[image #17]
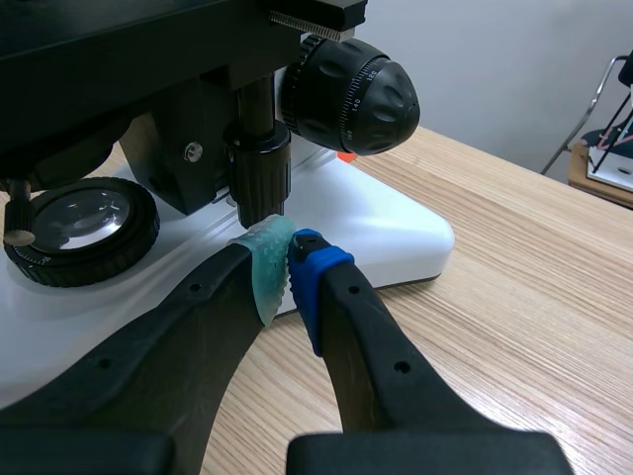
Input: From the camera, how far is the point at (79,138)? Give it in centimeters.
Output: approx. 11.9 centimeters
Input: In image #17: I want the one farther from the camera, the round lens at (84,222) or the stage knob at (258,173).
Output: the round lens
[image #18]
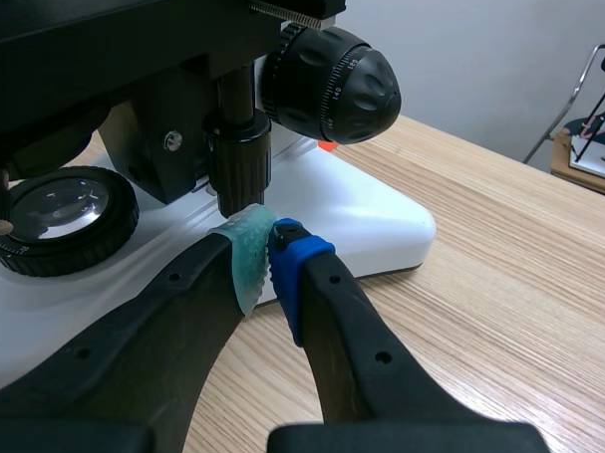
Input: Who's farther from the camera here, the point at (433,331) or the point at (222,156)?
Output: the point at (433,331)
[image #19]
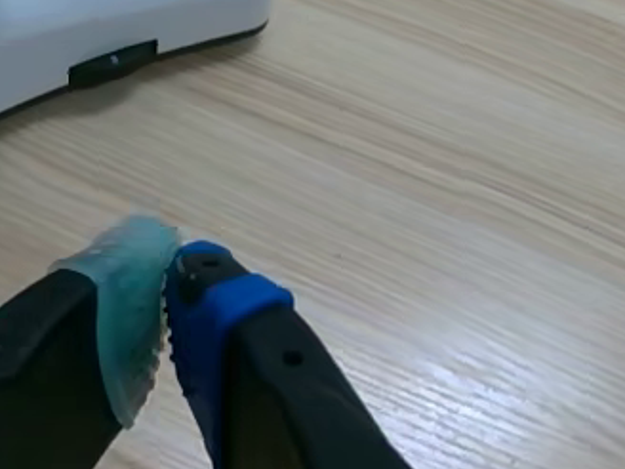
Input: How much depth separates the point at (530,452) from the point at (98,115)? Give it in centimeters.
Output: approx. 5.0 centimeters
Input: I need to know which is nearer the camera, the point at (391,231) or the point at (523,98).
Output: the point at (391,231)
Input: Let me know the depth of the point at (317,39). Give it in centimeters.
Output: approx. 37.5 centimeters
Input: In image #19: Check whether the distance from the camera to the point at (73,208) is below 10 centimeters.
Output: no
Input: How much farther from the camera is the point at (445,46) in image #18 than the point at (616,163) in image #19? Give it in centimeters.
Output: 75.1 centimeters
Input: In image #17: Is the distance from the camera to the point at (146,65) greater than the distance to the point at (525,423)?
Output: no
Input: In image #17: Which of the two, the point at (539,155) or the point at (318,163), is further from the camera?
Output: the point at (539,155)
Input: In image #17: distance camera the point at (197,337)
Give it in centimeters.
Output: approx. 8.2 centimeters
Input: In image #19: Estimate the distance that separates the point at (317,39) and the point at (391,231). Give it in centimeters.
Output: approx. 11.6 centimeters
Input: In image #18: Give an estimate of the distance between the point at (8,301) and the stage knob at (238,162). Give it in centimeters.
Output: approx. 11.7 centimeters
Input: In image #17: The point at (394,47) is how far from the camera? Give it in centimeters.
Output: approx. 118.0 centimeters
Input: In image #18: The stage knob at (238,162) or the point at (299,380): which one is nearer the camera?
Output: the stage knob at (238,162)
